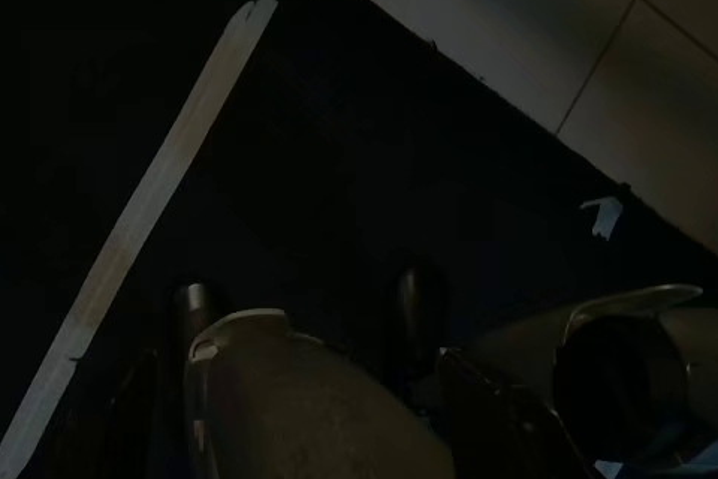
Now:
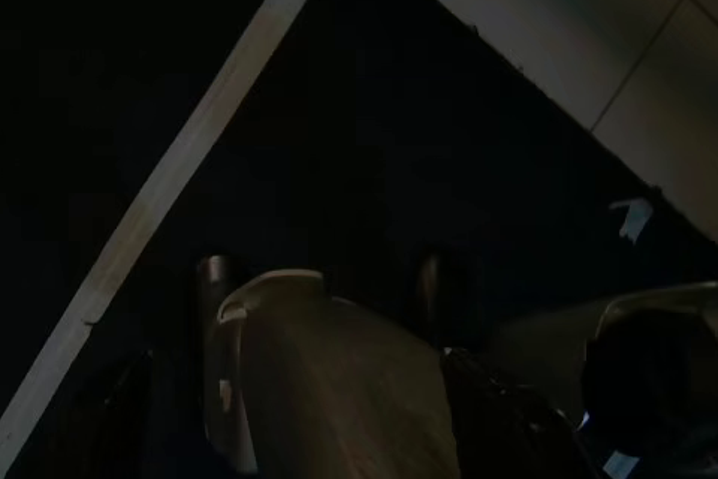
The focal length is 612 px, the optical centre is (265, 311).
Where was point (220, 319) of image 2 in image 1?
[192, 357]
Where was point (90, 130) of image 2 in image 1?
[62, 170]
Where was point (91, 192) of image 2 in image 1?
[68, 229]
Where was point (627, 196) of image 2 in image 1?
[597, 195]
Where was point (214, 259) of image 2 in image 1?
[193, 287]
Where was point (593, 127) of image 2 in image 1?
[557, 131]
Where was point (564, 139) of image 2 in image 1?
[530, 144]
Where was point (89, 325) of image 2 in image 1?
[73, 361]
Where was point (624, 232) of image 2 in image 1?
[596, 230]
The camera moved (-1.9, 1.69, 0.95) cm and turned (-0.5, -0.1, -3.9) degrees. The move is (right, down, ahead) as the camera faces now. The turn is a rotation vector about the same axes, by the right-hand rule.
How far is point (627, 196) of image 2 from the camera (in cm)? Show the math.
Match in image 1: (597, 195)
Lens distortion: small
Corrected for the turn = (597, 195) rotated by (0.5, 0.1, 3.9) degrees = (606, 212)
Shift in x = 606 - 627 = -21 px
Pixels from centre = 606 - 265 = 341 px
Depth = (focal length × move right - pixels from centre × move ahead) / shift = (612 × (-1.9) - 341 × 0.95) / (-21) = (-1162.8 - 323.95) / (-21) = -1486.75 / (-21) = 70.8 cm
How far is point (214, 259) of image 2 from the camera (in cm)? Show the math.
Match in image 1: (193, 287)
Lens distortion: small
Corrected for the turn = (193, 287) rotated by (0.5, 0.1, 3.9) degrees = (196, 277)
Shift in x = 196 - 214 = -18 px
Pixels from centre = 196 - 265 = -69 px
Depth = (focal length × move right - pixels from centre × move ahead) / shift = (612 × (-1.9) - (-69) × 0.95) / (-18) = (-1162.8 - (-65.55)) / (-18) = -1097.25 / (-18) = 61.0 cm
